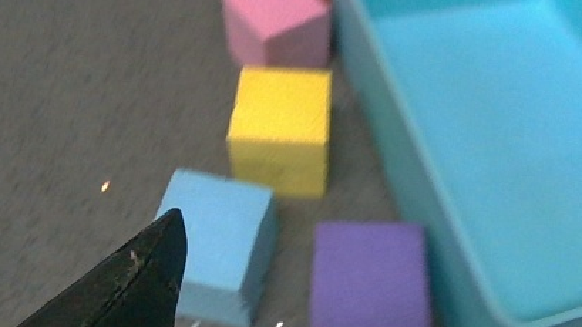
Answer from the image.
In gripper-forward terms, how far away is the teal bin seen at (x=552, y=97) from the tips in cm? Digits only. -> 32.0
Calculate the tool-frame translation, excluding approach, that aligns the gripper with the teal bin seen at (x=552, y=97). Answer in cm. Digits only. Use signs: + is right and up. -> +14.5, -15.9
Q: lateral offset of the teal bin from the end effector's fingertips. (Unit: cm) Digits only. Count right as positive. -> +14.5
